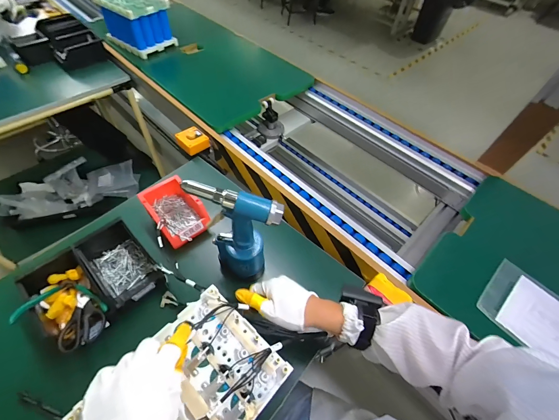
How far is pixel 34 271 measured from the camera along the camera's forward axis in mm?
540

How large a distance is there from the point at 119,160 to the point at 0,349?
4.576ft

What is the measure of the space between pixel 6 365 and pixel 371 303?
817mm

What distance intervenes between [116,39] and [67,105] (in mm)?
358

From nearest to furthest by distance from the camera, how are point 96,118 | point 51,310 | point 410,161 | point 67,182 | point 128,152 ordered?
point 51,310
point 410,161
point 67,182
point 96,118
point 128,152

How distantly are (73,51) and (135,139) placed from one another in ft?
3.058

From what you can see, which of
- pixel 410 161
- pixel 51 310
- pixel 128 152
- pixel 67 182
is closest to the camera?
pixel 51 310

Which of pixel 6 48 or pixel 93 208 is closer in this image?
pixel 6 48

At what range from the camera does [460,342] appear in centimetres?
37.8

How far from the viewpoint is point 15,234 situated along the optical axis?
4.876 feet

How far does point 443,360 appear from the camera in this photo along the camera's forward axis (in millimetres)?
378

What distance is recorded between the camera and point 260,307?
1.417 ft

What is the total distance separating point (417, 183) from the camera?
1022 mm

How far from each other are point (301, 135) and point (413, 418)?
1.712 meters

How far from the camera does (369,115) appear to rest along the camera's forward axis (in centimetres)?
110.4

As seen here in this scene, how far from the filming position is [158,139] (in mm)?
1583

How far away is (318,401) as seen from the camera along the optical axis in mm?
559

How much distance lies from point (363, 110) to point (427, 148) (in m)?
0.298

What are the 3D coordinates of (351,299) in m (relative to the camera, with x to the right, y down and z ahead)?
(0.127, 0.157, 0.475)

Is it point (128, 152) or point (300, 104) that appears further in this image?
point (128, 152)

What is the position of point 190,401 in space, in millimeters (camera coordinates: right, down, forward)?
(-120, 256, 360)

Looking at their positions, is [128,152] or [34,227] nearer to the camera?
[34,227]

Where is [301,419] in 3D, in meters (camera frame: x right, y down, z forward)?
(0.044, 0.418, 0.537)
